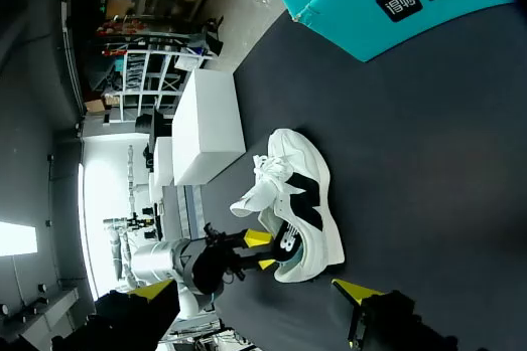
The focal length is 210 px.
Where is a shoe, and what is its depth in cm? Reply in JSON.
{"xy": [287, 195], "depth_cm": 33.9}
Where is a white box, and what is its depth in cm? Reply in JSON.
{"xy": [207, 127], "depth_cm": 53.9}
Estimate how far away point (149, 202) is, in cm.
400.4
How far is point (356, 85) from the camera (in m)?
0.28
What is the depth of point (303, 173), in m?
0.35
